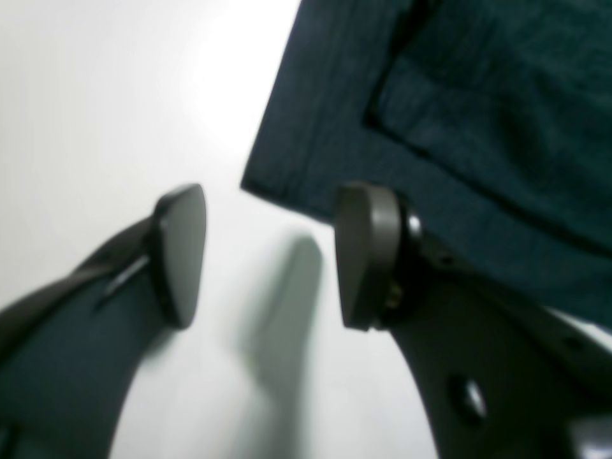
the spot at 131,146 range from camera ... 4.3 inches
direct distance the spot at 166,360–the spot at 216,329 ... 0.7 inches
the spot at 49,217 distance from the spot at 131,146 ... 1.3 inches
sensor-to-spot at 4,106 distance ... 3.8 inches
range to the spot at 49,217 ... 3.9 inches
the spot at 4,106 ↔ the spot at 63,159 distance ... 0.9 inches
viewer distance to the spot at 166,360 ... 4.3 inches
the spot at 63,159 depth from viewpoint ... 4.0 inches
